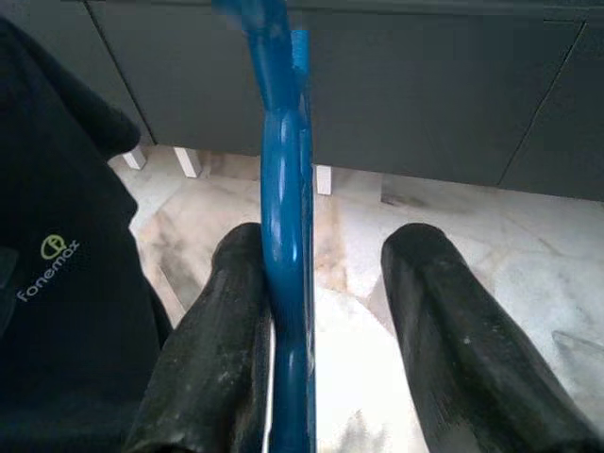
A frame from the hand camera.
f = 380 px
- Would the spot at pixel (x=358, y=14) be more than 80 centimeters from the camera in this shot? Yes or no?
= no
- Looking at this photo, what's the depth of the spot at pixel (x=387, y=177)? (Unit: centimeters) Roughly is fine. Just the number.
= 101
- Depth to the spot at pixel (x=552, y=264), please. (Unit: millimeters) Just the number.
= 843
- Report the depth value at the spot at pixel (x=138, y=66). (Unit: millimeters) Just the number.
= 665
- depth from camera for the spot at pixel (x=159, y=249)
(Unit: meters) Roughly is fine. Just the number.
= 0.94
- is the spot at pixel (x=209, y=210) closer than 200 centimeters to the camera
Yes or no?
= yes
